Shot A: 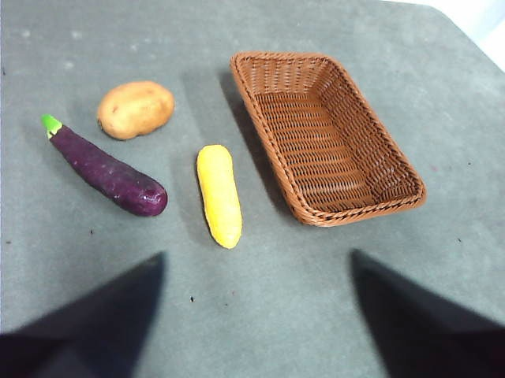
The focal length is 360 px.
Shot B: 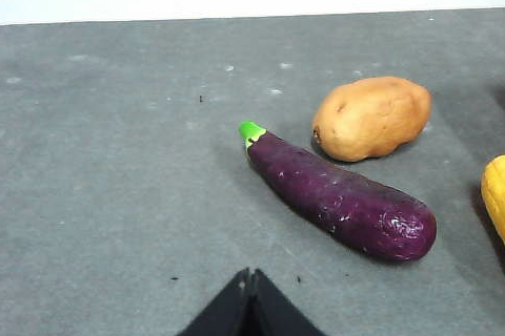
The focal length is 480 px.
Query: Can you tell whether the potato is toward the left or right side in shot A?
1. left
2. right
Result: 1. left
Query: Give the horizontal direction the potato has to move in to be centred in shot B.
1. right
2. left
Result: 2. left
